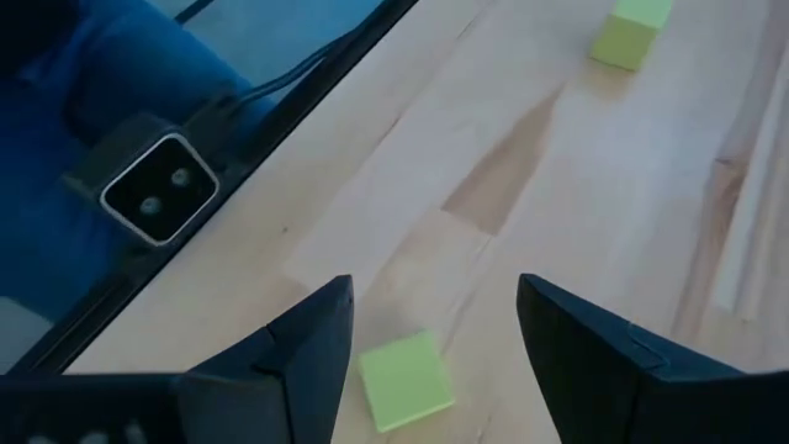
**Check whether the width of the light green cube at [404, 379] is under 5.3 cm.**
yes

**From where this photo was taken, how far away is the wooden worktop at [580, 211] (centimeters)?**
Estimated at 19.9 cm.

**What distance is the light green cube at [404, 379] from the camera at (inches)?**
I'd say 6.4 in.

